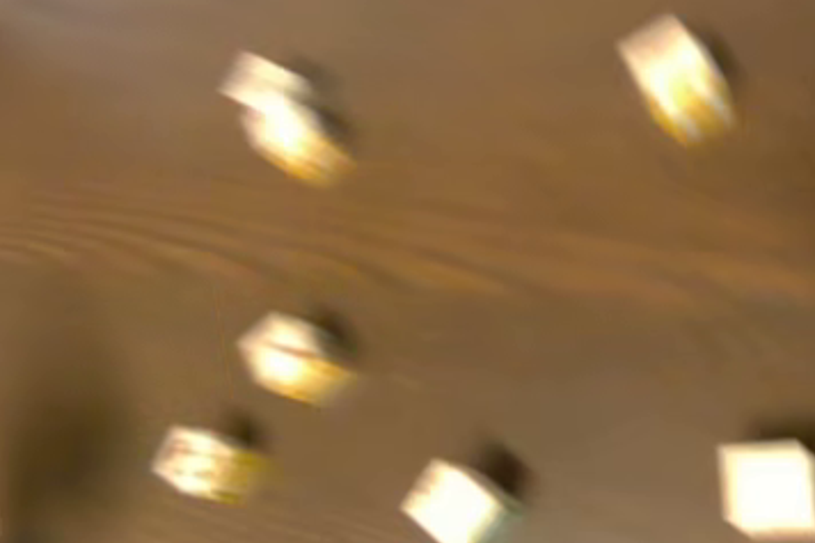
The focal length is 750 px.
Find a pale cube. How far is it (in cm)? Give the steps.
Location: (207, 463)
Edges: (192, 495), (222, 435)
Apparent size = sqrt((222 - 192)^2 + (495 - 435)^2) = 67 px
Real size: about 3.6 cm
Depth = focal length * real size / apparent size = 750 * 3.6 / 67 = 40.3 cm
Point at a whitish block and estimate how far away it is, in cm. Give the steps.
Location: (770, 470)
Edges: (769, 443), (777, 537)
Apparent size = sqrt((777 - 769)^2 + (537 - 443)^2) = 94 px
Real size: about 3.5 cm
Depth = focal length * real size / apparent size = 750 * 3.5 / 94 = 27.9 cm
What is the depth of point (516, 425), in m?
0.359
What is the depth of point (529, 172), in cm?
39.0
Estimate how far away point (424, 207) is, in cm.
41.4
